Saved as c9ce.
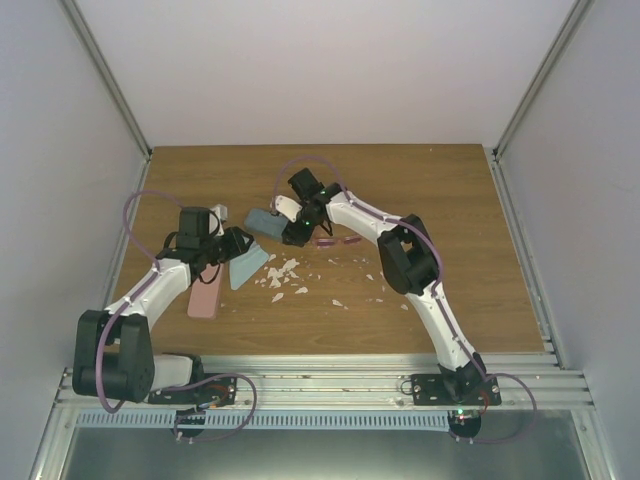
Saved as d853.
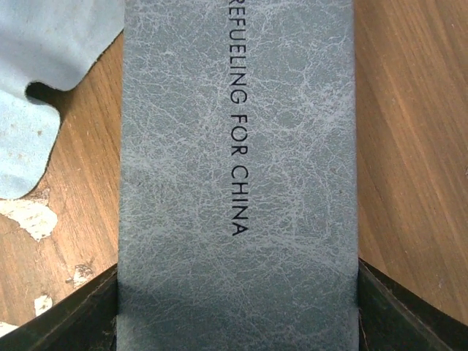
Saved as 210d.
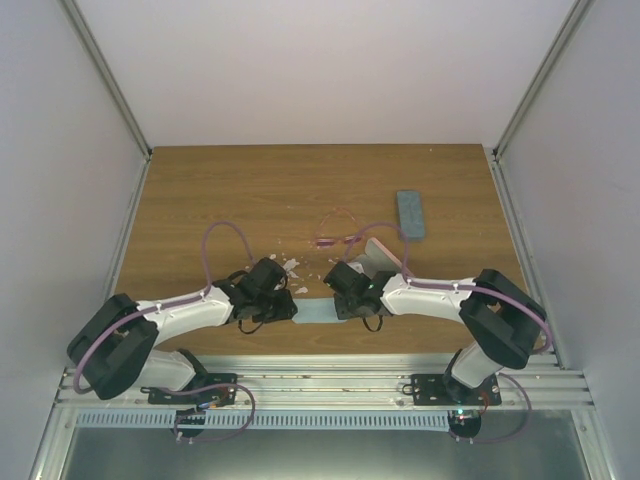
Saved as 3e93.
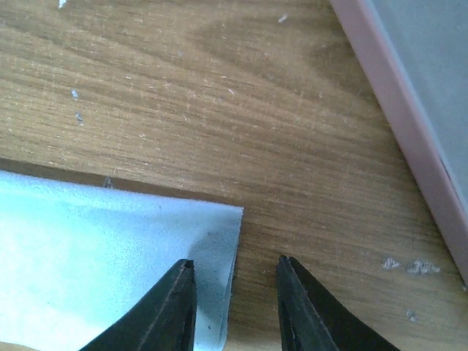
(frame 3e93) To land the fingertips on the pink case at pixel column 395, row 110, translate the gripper 0.04 metres right, 0.05 metres up and 0.01 metres forward.
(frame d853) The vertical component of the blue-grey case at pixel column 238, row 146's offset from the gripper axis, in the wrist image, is 0.05 metres up.
